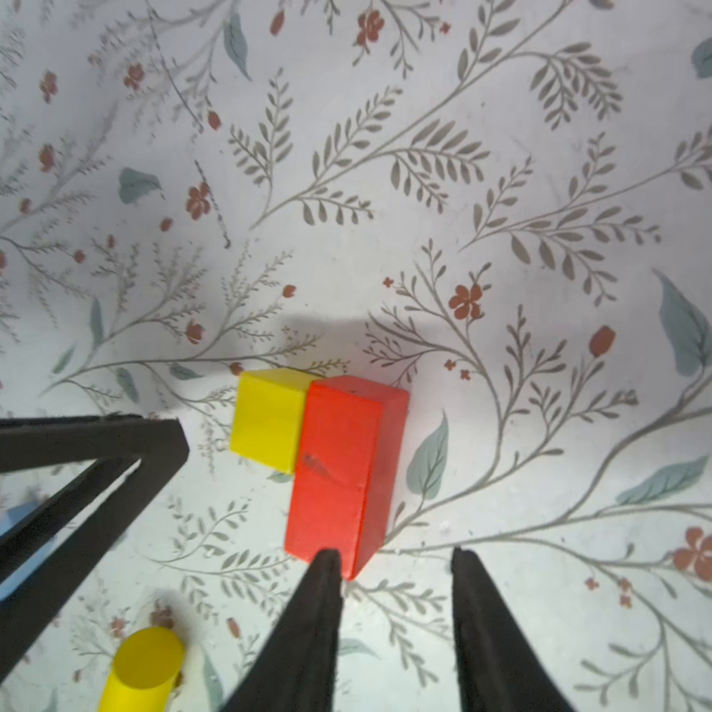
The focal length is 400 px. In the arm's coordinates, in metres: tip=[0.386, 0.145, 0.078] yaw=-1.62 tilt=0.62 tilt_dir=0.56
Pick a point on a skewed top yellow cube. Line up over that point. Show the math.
Skewed top yellow cube: pixel (272, 391)
Spot straight below the gripper: (454, 492)
Gap right in the image ≈ -0.059 m
Gap up in the image ≈ 0.036 m
Image right, in the arm's axes = (cos(yaw), sin(yaw)) = (cos(-1.62), sin(-1.62)) = (-0.049, -0.999)
Image up, in the arm's axes = (-sin(yaw), cos(yaw)) = (0.999, -0.049)
Move = gap right · image right + gap up · image up = -0.059 · (-0.049, -0.999) + 0.036 · (0.999, -0.049) = (0.039, 0.057) m
Target = tip + move = (0.386, 0.145) + (0.039, 0.057) = (0.425, 0.202) m
Length of the move = √(0.039² + 0.057²) = 0.069 m
Lined up to begin with (within 0.02 m)? 0.069 ≥ 0.02, so no
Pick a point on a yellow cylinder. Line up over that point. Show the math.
Yellow cylinder: pixel (149, 656)
Spot straight below the gripper: (454, 492)
Gap right in the image ≈ -0.145 m
Gap up in the image ≈ -0.084 m
Image right, in the arm's axes = (cos(yaw), sin(yaw)) = (cos(-1.62), sin(-1.62)) = (-0.049, -0.999)
Image up, in the arm's axes = (-sin(yaw), cos(yaw)) = (0.999, -0.049)
Move = gap right · image right + gap up · image up = -0.145 · (-0.049, -0.999) + (-0.084) · (0.999, -0.049) = (-0.077, 0.149) m
Target = tip + move = (0.386, 0.145) + (-0.077, 0.149) = (0.309, 0.294) m
Length of the move = √((-0.077)² + 0.149²) = 0.168 m
Lined up to begin with (within 0.02 m)? 0.168 ≥ 0.02, so no
